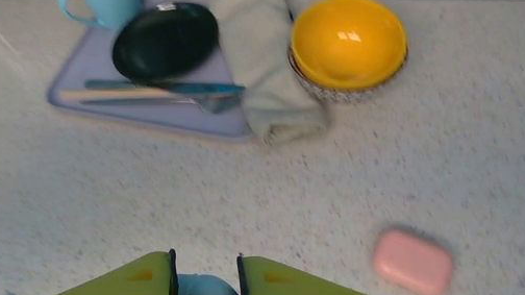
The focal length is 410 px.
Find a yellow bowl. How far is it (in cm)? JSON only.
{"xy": [348, 43], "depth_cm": 44.2}
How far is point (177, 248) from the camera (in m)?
0.41
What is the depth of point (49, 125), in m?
0.54
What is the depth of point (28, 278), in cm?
42.2
